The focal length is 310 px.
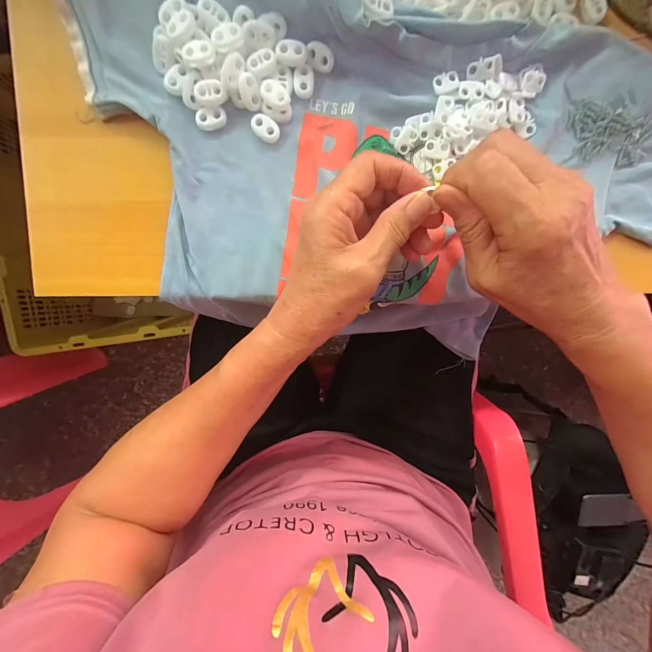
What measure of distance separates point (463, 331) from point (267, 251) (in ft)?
0.732

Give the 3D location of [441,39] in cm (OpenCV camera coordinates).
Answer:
(7.9, -19.5, 21.2)

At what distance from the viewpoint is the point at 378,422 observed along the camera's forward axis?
1.310ft

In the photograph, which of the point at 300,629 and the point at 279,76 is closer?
the point at 300,629

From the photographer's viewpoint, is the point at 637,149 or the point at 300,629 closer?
the point at 300,629

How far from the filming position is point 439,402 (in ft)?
1.251

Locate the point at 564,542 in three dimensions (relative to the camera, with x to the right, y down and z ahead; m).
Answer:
(0.379, 0.344, 0.493)

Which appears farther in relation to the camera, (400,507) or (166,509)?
(400,507)

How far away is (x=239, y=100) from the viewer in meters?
0.227

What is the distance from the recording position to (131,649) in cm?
15.6

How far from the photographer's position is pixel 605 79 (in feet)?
0.775

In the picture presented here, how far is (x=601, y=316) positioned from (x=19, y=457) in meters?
1.193

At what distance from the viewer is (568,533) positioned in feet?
1.614

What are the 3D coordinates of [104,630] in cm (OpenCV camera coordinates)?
(-12.0, 16.5, 16.8)

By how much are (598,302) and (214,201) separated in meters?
0.262

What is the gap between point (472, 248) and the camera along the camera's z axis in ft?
0.620

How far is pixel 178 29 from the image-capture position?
0.211 m

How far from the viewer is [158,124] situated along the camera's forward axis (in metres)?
0.224

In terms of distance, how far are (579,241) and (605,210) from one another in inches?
5.24

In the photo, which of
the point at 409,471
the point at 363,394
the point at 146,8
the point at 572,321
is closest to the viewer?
the point at 572,321

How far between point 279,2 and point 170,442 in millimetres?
312

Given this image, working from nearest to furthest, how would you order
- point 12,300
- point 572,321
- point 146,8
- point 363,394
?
point 572,321 → point 146,8 → point 363,394 → point 12,300

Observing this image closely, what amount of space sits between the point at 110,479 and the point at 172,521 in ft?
0.188
